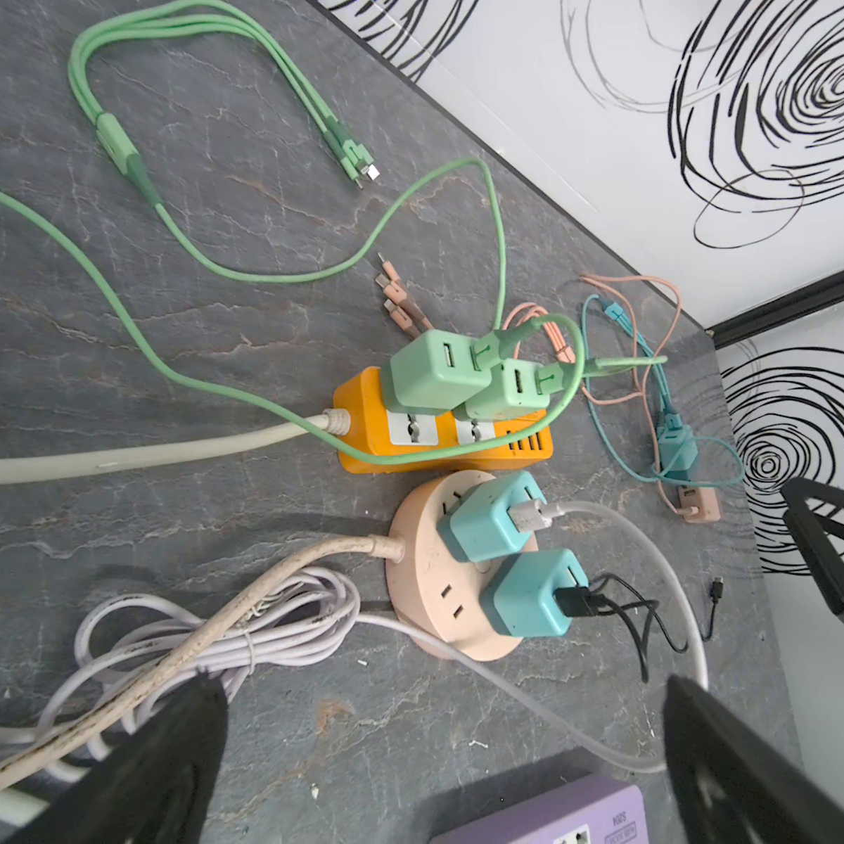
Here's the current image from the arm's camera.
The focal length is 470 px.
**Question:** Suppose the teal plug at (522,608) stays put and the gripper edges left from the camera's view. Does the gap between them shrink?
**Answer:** no

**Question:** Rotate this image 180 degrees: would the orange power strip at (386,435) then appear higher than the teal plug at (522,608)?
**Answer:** no

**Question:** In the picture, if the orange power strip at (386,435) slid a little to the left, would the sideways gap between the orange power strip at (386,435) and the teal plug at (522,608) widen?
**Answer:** yes

